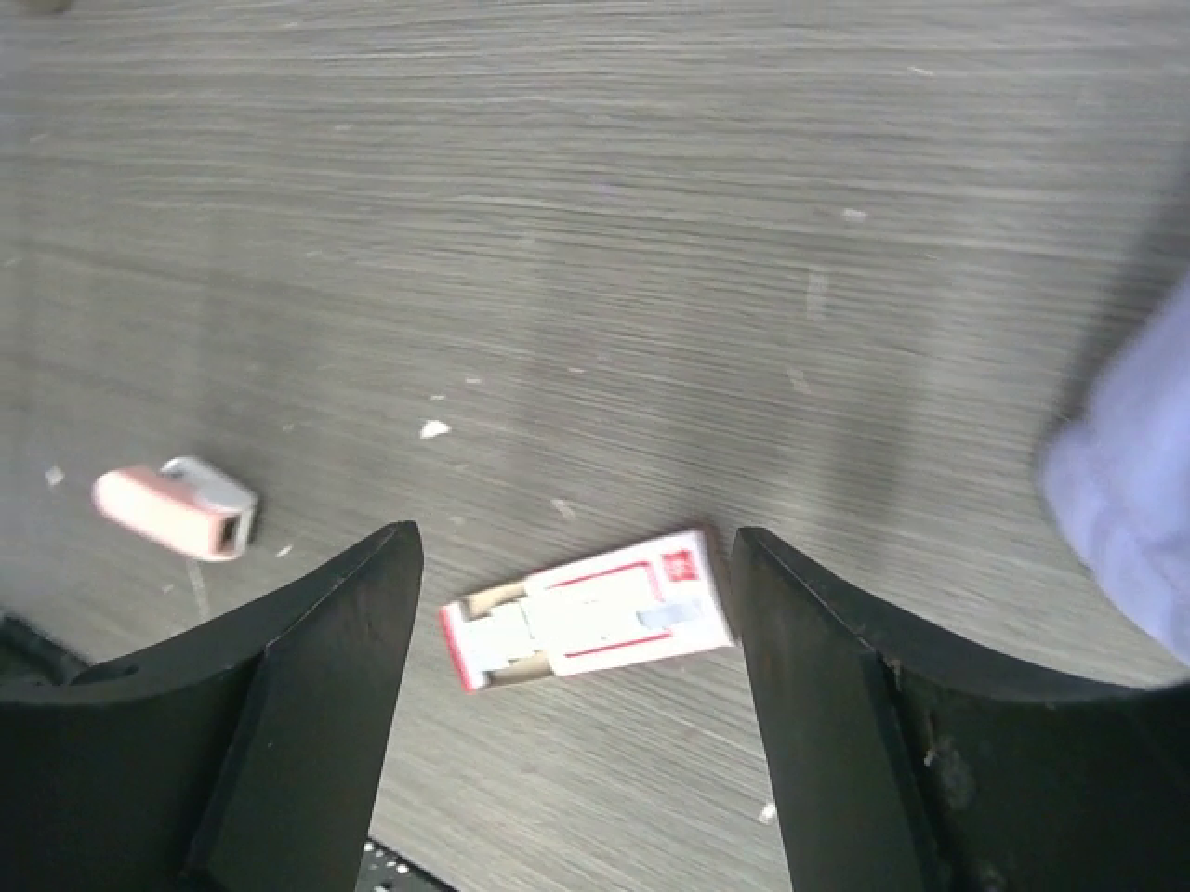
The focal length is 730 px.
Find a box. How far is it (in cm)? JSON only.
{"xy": [634, 604], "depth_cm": 24.6}
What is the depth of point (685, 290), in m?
0.241
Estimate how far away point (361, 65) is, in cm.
29.3
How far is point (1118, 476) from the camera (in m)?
0.168
